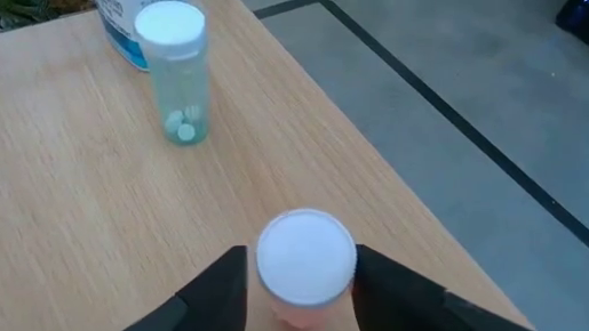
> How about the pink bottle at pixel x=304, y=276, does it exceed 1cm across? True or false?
True.
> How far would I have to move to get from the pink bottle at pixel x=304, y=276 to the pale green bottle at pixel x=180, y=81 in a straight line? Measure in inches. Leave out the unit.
3.8
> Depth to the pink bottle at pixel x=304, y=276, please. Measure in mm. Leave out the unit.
91
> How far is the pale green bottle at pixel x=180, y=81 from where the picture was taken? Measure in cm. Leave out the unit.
14.7
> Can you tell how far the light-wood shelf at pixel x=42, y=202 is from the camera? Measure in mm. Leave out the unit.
162
